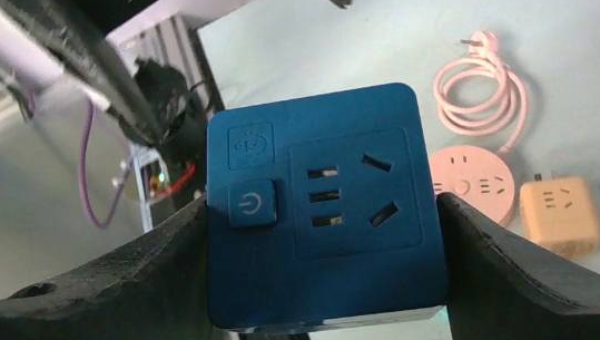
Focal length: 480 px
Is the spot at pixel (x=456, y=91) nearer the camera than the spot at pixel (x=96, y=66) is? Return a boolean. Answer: False
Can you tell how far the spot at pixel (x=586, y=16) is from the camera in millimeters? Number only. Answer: 552
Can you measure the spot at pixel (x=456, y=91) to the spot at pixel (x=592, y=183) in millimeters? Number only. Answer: 181
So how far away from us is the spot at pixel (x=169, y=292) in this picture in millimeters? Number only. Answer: 103
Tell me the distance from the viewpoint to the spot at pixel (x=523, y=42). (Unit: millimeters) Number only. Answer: 563
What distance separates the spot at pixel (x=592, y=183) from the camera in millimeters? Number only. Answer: 453
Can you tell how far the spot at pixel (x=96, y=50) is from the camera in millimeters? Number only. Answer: 166
